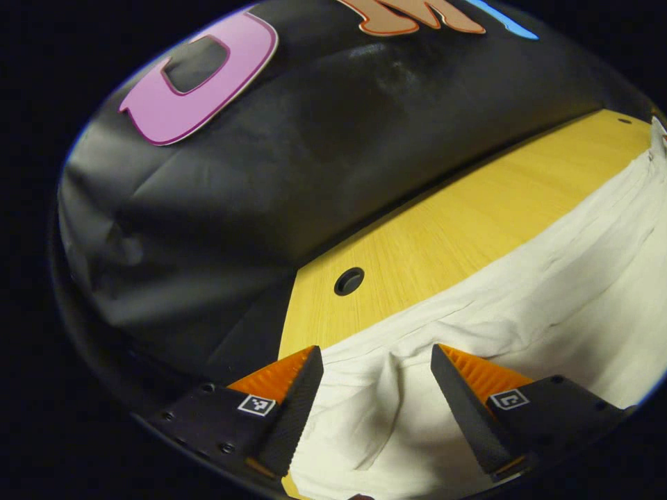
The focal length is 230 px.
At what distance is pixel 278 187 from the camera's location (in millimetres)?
314

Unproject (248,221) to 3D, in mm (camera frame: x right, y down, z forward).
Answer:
(-140, -53, 343)

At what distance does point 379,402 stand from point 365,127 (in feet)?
1.17

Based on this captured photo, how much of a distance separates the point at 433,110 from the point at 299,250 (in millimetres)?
351

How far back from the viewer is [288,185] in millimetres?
314

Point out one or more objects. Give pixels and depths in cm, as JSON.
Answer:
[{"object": "booth wall", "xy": [321, 160], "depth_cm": 29.5}, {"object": "white trousers", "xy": [557, 292], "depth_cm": 9.4}, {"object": "yellow table", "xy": [460, 222], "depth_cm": 24.1}]

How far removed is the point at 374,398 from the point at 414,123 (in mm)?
382

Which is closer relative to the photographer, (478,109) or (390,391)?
(390,391)

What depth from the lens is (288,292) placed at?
1.499 ft

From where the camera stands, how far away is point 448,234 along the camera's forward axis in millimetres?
240

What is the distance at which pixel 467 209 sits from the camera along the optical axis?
249mm

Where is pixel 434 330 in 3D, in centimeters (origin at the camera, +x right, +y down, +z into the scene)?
(7.9, 7.5, 15.5)

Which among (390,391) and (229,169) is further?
(229,169)

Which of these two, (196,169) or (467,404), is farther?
(196,169)

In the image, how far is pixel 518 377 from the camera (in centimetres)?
6.4

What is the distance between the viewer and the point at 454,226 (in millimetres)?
244

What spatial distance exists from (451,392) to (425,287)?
0.440ft

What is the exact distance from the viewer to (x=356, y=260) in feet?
1.10
